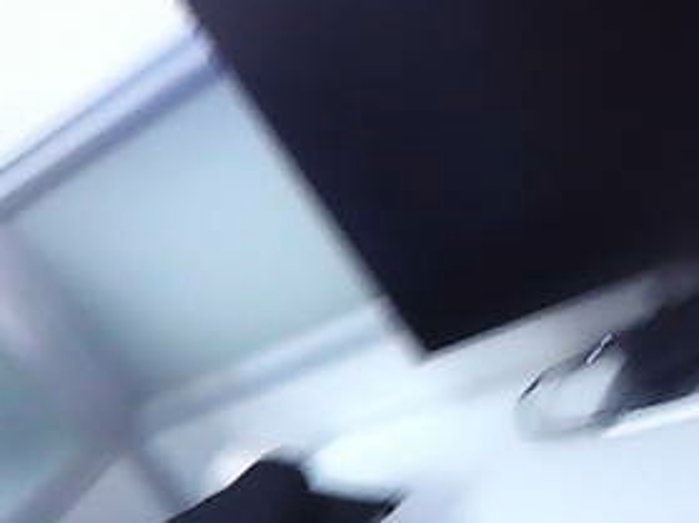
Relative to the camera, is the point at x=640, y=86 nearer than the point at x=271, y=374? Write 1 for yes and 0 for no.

1

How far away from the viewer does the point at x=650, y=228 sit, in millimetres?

724 mm

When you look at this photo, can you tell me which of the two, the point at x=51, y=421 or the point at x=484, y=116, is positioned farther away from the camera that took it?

the point at x=51, y=421

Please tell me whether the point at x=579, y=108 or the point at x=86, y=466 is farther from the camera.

the point at x=86, y=466

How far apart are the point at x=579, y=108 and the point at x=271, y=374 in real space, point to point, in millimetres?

474 mm

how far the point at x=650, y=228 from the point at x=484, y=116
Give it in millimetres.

127 mm

